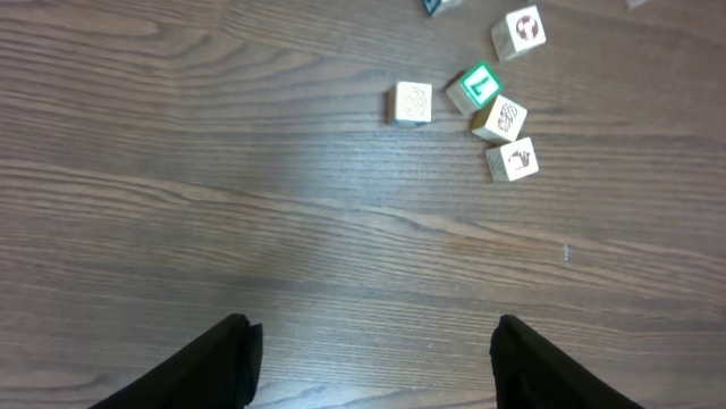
The photo places the stray end cube seen at (x=513, y=160) at a depth of 12 inches.
Looking at point (x=520, y=25) and point (x=684, y=302), the one further back is point (x=684, y=302).
Of the two, point (x=617, y=292) and point (x=230, y=169), the one nearest the camera is point (x=230, y=169).
